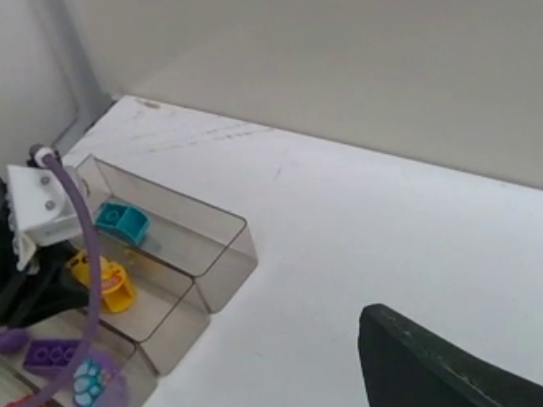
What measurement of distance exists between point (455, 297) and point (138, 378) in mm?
282

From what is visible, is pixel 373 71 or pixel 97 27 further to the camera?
pixel 97 27

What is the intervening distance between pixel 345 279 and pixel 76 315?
262mm

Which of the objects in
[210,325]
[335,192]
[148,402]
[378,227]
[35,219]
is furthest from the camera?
[335,192]

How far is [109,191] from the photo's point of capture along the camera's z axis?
747 millimetres

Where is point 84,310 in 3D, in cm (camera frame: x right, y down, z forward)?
(-18.0, 10.3, 60.5)

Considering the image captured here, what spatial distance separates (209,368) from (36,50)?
21.75 inches

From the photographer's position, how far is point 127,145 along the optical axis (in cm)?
82.0

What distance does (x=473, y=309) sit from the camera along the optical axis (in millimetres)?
567

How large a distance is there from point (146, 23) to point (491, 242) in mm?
461

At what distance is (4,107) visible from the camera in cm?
86.0

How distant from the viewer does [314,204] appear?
2.252 feet

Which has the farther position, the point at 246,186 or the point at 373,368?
the point at 246,186

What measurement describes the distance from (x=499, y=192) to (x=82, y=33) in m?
0.56

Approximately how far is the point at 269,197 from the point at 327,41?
0.17 m

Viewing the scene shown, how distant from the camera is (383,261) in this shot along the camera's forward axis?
2.032ft

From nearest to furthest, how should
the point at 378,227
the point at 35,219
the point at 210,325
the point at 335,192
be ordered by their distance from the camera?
the point at 35,219
the point at 210,325
the point at 378,227
the point at 335,192

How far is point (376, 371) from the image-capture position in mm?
136

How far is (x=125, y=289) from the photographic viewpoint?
62.8cm

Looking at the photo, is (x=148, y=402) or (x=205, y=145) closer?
(x=148, y=402)

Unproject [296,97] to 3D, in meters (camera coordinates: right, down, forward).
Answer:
(0.025, -0.116, 0.731)

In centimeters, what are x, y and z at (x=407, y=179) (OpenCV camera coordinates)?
(13.7, -2.3, 68.5)

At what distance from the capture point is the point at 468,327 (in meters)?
0.56
